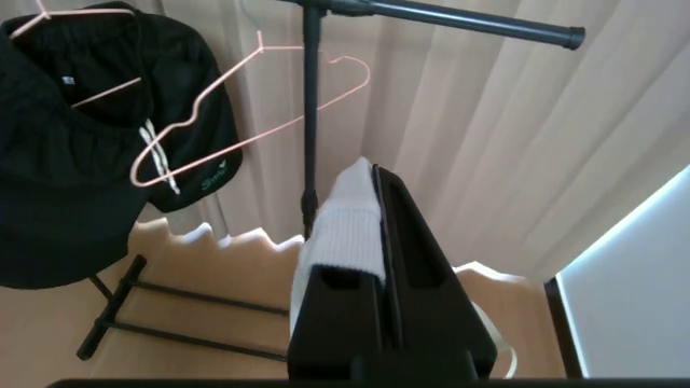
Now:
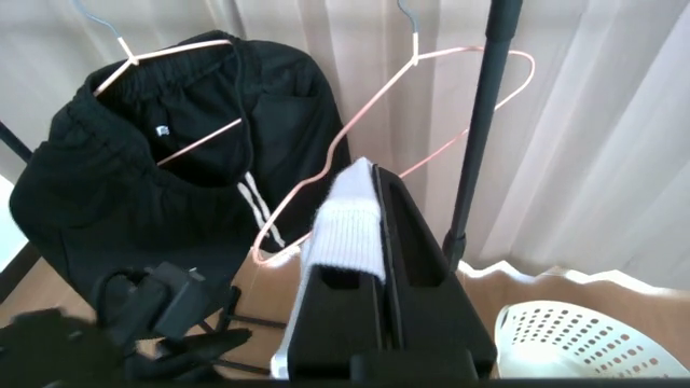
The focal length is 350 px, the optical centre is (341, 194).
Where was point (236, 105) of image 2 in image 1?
[136, 65]
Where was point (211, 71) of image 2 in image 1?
[114, 35]
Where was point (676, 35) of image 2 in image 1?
[491, 70]
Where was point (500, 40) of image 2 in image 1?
[311, 43]
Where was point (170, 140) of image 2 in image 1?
[75, 90]
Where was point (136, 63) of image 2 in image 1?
[48, 17]
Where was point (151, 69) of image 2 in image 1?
[60, 26]
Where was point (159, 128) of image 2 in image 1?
[65, 78]
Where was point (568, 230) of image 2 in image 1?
[436, 220]
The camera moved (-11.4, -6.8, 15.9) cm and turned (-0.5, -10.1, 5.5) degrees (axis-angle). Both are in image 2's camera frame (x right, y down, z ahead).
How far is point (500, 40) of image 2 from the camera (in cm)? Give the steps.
Same point in image 1: (311, 43)
Lens distortion: small
With the camera's turn undone = (311, 43) rotated by (0.5, 10.1, -5.5) degrees = (358, 40)
Shift in x = 358 - 500 = -142 px
Pixels from centre = 358 - 341 = 17 px
Depth = (focal length × move right - pixels from centre × move ahead) / shift = (350 × (-11.4) - 17 × 15.9) / (-142) = (-3990 - 270.3) / (-142) = -4260.3 / (-142) = 30.0 cm
